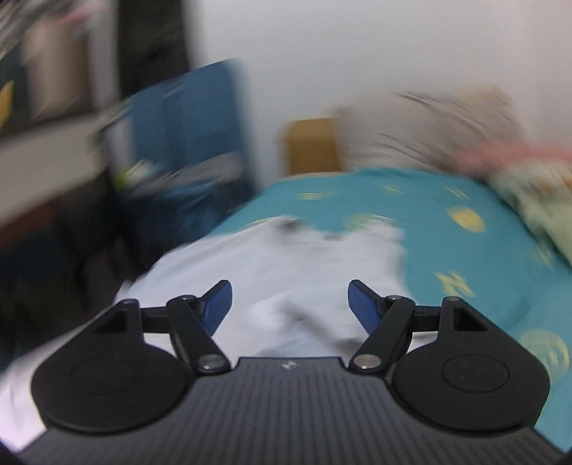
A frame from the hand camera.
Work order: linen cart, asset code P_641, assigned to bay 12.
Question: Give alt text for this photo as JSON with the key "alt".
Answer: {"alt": "Black gripper fingers in front of a rumpled white cloth on a teal bed with yellow patterns"}

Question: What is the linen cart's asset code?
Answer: The linen cart's asset code is P_641.

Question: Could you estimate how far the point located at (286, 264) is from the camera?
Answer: The depth is 344 mm.

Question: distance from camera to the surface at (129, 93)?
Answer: I'd estimate 1373 mm.

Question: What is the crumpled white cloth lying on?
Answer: The teal bed

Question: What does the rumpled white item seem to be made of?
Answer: It seems to be made of soft fabric.

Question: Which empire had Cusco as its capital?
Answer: Cusco was the capital of the Inca Empire.

